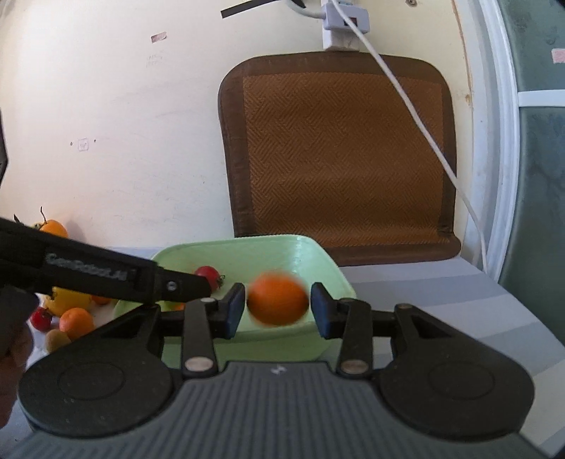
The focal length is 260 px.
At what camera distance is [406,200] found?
1.255 ft

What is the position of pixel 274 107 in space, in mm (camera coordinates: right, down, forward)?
(-8, -171, 345)

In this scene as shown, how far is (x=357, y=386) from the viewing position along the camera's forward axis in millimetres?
49

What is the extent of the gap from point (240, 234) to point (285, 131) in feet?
0.576

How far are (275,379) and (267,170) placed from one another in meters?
0.351

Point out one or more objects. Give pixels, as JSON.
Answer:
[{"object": "white cable", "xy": [417, 123]}]

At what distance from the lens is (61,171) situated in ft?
1.386

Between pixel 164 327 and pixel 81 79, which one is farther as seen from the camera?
pixel 81 79

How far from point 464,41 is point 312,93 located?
321 mm

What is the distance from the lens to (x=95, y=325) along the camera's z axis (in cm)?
20.7

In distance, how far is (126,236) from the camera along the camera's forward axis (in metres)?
0.457

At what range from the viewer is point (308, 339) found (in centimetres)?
13.7

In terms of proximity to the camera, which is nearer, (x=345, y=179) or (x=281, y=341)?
(x=281, y=341)

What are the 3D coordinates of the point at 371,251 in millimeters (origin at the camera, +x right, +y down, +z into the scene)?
(136, 35, 372)

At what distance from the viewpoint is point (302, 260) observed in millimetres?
273

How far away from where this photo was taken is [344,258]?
0.354 metres

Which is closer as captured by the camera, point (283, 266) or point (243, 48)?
point (283, 266)

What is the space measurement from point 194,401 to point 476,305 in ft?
0.918
